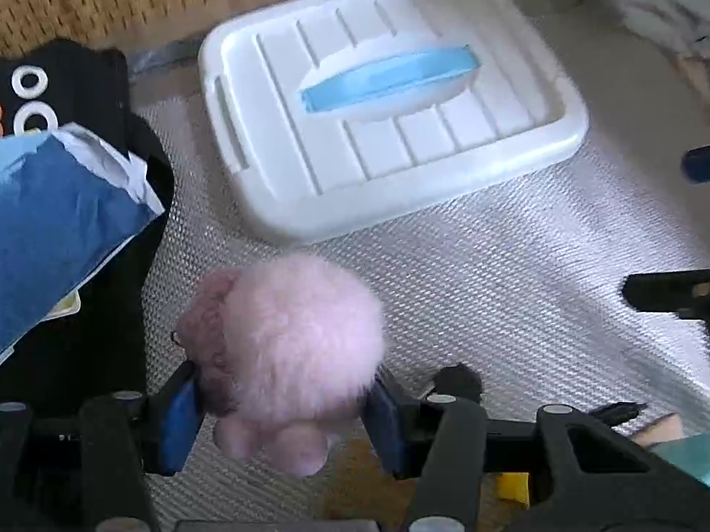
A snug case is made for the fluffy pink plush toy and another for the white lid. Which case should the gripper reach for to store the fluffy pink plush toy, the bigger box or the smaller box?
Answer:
the smaller box
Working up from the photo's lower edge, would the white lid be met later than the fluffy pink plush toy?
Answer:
yes
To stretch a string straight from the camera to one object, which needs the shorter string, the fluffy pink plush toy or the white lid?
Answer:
the fluffy pink plush toy
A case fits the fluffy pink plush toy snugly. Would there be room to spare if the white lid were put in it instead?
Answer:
no
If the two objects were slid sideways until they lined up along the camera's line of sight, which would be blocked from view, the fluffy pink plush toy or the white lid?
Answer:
the white lid
